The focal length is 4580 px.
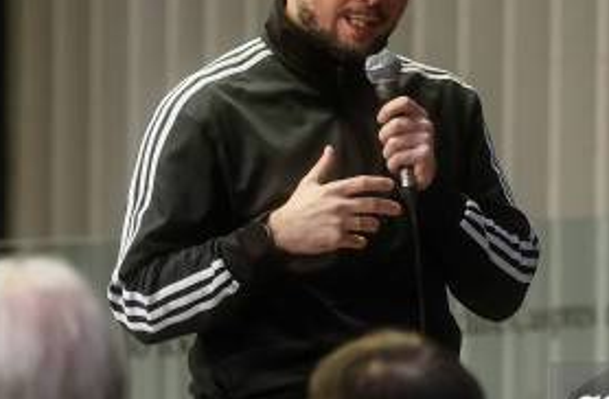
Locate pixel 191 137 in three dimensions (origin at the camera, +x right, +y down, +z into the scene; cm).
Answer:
(-16, -9, 635)

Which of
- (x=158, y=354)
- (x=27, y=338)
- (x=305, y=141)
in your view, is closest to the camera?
(x=27, y=338)

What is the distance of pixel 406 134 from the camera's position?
608 cm

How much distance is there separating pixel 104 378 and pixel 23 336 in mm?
118

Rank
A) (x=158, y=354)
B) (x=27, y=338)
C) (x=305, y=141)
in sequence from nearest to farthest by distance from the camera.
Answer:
(x=27, y=338) < (x=305, y=141) < (x=158, y=354)

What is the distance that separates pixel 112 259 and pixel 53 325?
23.1ft

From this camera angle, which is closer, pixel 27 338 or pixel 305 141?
pixel 27 338

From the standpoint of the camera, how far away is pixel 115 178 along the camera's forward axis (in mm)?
13417

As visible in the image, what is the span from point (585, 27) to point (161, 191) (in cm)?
565

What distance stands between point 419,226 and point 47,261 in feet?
6.05

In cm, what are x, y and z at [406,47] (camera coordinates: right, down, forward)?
(28, -41, 1241)

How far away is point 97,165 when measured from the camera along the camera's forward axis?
1348 cm

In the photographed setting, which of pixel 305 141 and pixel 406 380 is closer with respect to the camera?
pixel 406 380

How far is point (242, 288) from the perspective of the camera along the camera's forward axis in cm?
616

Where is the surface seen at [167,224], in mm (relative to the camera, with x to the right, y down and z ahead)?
(-189, 35, 6346)

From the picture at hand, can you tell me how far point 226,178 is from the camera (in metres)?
6.43

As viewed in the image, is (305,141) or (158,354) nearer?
(305,141)

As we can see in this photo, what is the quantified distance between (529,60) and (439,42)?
0.33 metres

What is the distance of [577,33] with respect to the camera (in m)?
11.9

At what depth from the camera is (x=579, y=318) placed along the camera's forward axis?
11586mm

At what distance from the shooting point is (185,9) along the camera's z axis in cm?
1309

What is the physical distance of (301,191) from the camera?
20.2 feet

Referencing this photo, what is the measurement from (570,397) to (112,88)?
5.81m
